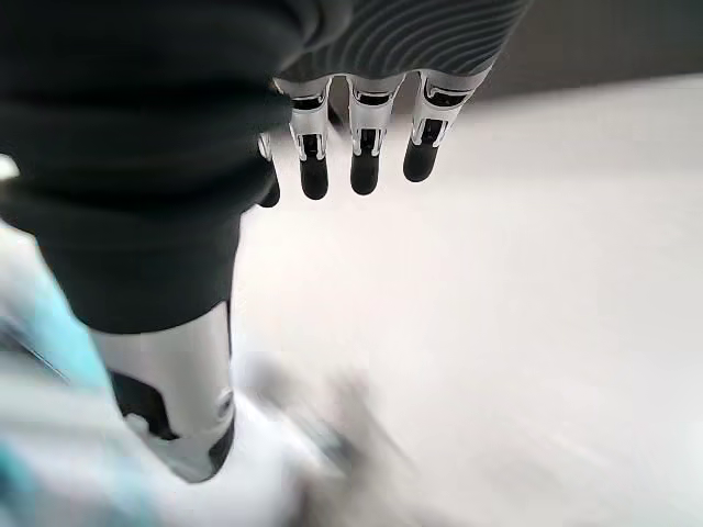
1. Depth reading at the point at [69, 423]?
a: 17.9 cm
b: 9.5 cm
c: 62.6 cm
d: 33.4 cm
d
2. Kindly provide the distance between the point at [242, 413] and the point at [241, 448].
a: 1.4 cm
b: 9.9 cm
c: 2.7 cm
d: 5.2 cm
d
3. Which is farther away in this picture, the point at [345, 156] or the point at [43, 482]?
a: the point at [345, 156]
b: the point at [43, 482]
a
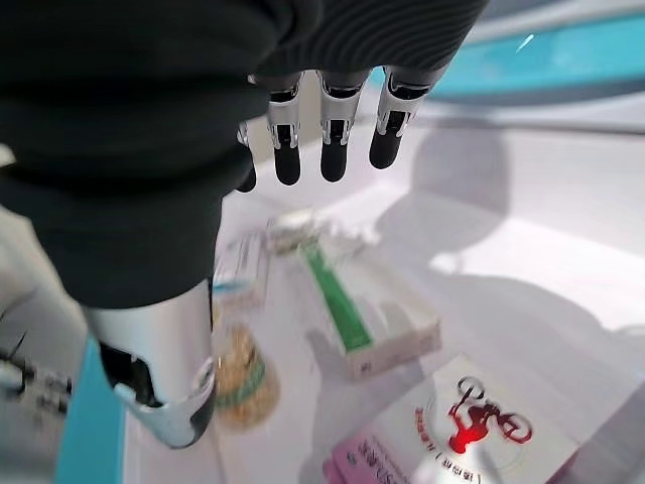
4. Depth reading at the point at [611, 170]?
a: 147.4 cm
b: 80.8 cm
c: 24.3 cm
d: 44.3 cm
c
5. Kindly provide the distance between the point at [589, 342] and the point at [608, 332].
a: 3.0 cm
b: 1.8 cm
b
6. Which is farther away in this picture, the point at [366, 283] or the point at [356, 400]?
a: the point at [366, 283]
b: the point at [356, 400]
a
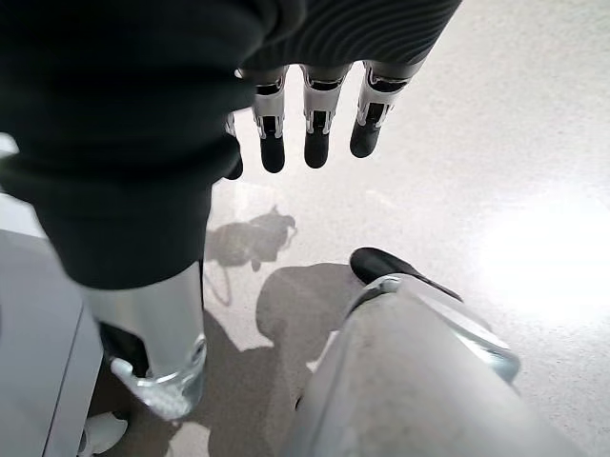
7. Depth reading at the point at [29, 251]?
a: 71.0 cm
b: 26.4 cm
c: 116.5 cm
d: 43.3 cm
d
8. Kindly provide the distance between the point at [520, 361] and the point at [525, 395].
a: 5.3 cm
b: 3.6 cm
a
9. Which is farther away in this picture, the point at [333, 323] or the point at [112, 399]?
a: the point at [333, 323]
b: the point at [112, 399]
b
